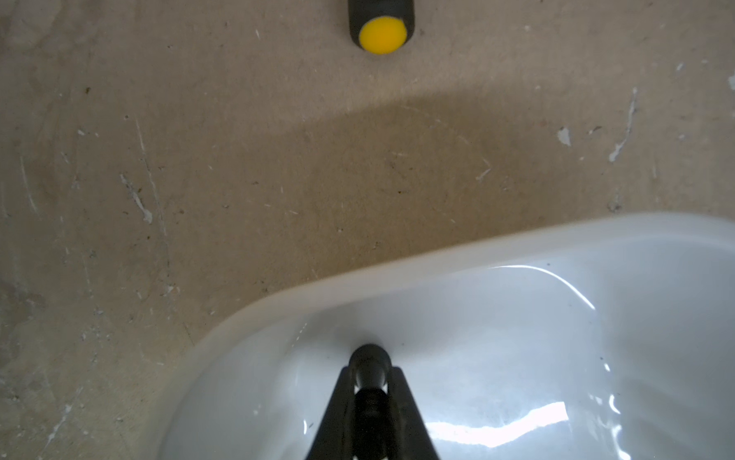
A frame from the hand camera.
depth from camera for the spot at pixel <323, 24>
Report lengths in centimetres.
12.5 cm
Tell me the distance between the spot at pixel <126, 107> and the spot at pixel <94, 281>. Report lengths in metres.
0.080 m
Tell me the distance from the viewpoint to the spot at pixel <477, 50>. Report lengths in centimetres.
11.9 cm
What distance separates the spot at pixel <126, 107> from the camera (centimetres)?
13.4 cm
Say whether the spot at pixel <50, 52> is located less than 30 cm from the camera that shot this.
Yes
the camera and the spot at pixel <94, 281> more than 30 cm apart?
No
